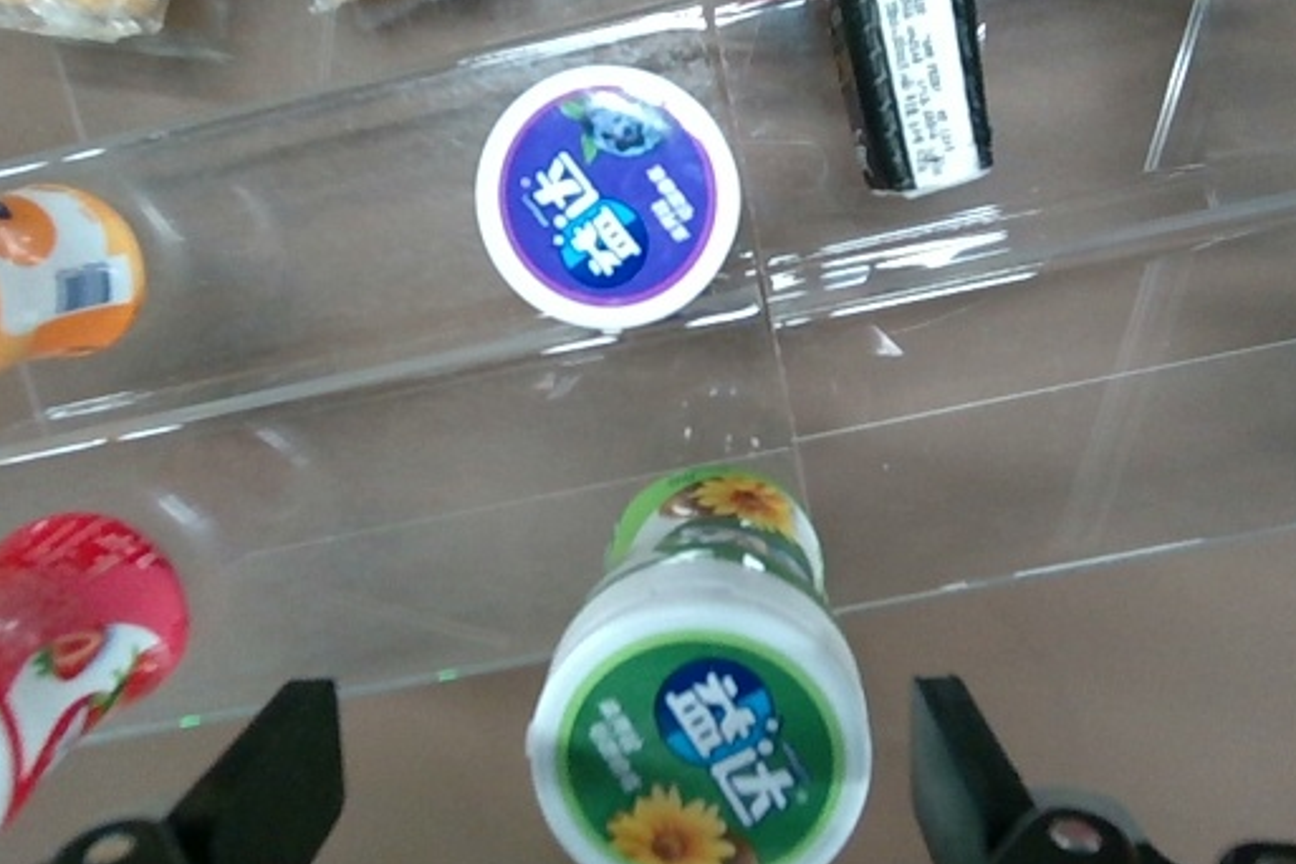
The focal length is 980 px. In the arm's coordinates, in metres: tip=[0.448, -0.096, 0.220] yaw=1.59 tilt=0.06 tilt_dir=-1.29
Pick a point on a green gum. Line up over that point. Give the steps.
Green gum: at (703, 733)
Going straight down, the gripper lands at: (634, 687)
Offset right in the picture ≈ 0.011 m
Offset up in the picture ≈ -0.006 m
Picture right, in the arm's axes = (cos(yaw), sin(yaw)) = (cos(1.59), sin(1.59)) = (-0.019, 1.000)
Picture up, in the arm's axes = (-sin(yaw), cos(yaw)) = (-1.000, -0.019)
Move = offset right × picture right + offset up × picture up = 0.011 × (-0.019, 1.000) + (-0.006) × (-1.000, -0.019) = (0.006, 0.011) m
New position = tip + move = (0.448, -0.096) + (0.006, 0.011) = (0.454, -0.085) m
Distance to move = √(0.006² + 0.011²) = 0.013 m
Lined up already (within 0.02 m)? 0.013 < 0.02, so yes
